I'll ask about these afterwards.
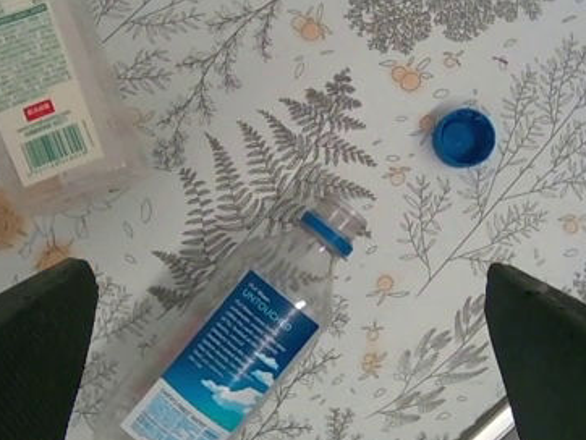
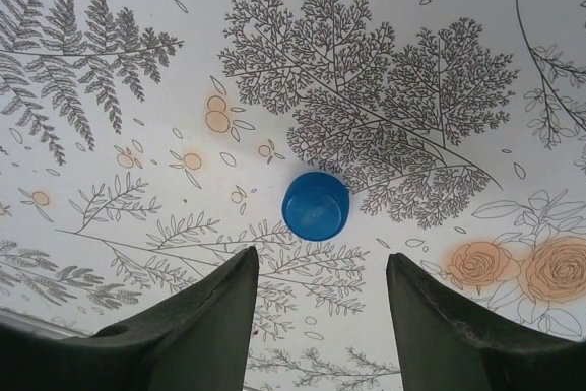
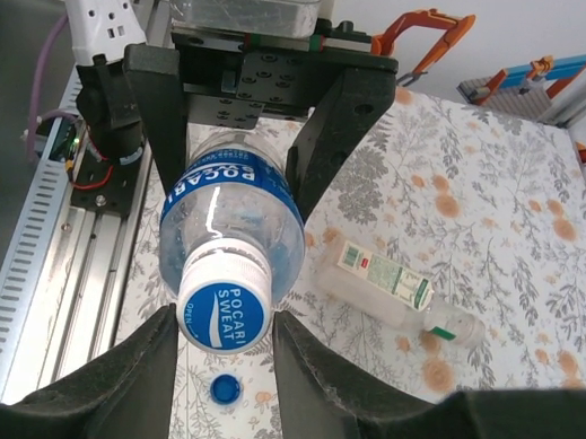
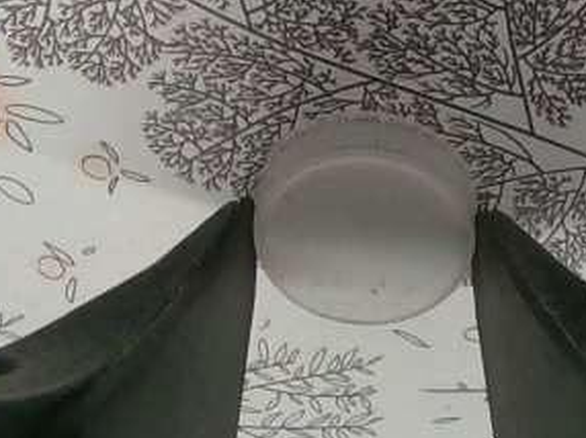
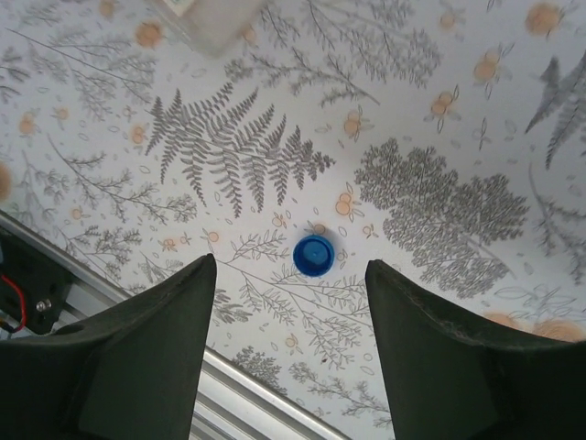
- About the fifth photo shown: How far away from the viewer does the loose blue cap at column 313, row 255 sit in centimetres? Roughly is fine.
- Somewhere near 28 cm.
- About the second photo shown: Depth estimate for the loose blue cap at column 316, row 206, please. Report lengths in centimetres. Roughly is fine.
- Somewhere near 18 cm.
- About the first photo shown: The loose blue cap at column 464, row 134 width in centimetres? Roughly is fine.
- I'd estimate 3 cm.
